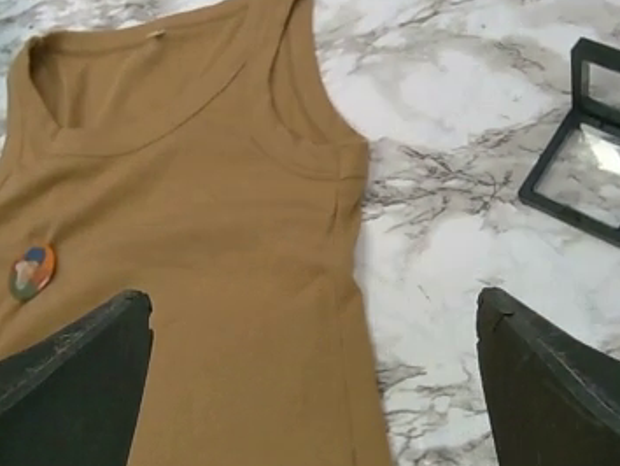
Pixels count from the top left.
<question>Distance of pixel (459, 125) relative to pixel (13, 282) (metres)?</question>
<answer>about 0.34 metres</answer>
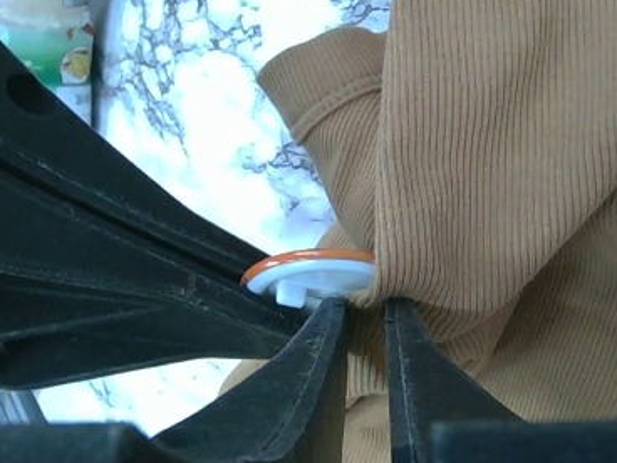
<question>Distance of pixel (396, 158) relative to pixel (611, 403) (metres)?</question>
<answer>about 0.08 metres</answer>
